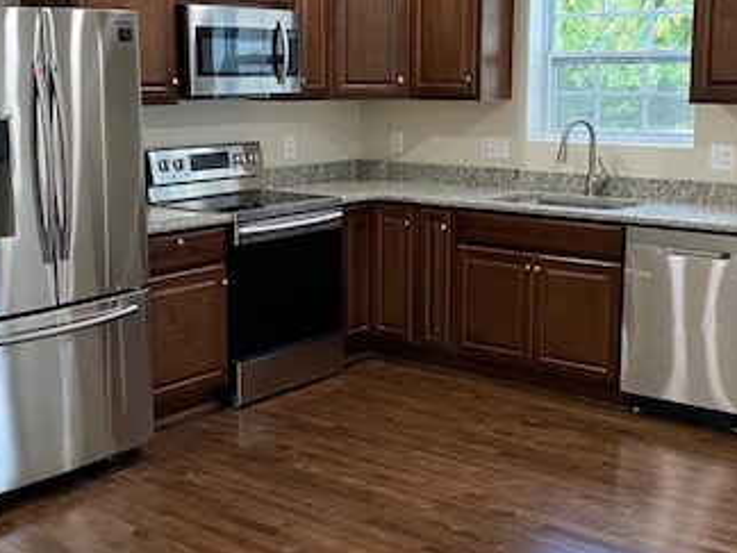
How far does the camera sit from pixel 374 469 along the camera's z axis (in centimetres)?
418

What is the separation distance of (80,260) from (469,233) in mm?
2092

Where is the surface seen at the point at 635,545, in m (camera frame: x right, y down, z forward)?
(0.89, 0.89, 3.54)

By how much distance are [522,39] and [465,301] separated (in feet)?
4.86

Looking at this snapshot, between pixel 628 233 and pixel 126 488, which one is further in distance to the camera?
pixel 628 233

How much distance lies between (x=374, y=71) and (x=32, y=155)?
2480 mm

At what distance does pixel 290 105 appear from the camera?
229 inches

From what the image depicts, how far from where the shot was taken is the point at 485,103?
19.1 ft

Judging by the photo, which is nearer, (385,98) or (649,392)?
(649,392)

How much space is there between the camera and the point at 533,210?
16.4 ft

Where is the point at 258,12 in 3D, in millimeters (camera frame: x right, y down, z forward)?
(-540, -1291, 5092)

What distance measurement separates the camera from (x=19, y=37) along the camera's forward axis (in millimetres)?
3580

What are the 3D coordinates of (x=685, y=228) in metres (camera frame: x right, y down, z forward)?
(1.36, -0.21, 4.52)

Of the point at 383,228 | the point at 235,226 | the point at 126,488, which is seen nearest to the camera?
the point at 126,488

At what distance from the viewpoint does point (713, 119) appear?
5.04 metres

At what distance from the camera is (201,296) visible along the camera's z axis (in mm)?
4642

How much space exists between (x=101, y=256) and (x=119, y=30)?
855 mm

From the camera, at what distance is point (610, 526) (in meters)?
3.67

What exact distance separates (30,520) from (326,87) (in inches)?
112

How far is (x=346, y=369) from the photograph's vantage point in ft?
18.3

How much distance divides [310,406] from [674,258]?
178 centimetres

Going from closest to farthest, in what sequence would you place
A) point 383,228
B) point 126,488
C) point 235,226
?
point 126,488
point 235,226
point 383,228
